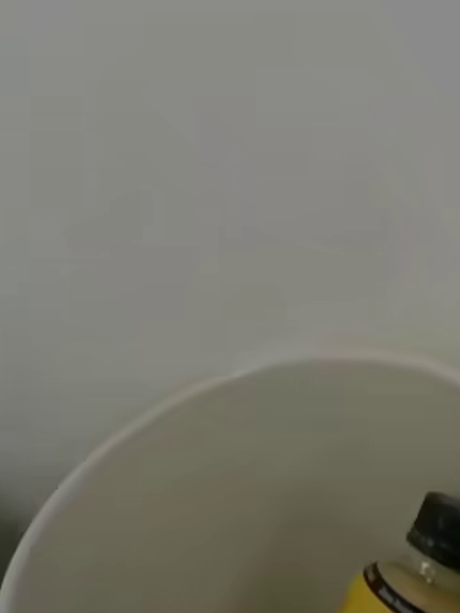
closer to camera: the surface at (164,589) or the surface at (309,9)?
The surface at (309,9).
Give the 3D distance separating the surface at (309,9) and the surface at (164,589).
Roughly 27.4 centimeters.
Work out how far the surface at (101,474) is from the surface at (326,296).
Roughly 13.5 centimeters.
Depth estimate for the surface at (101,474), please.
Roughly 33.5 centimeters.
Which of the surface at (62,122) or the surface at (333,472) is the shorter distance from the camera?
The surface at (62,122).
Find the distance between the surface at (62,122) and the surface at (333,472).
Roughly 21.3 centimeters.
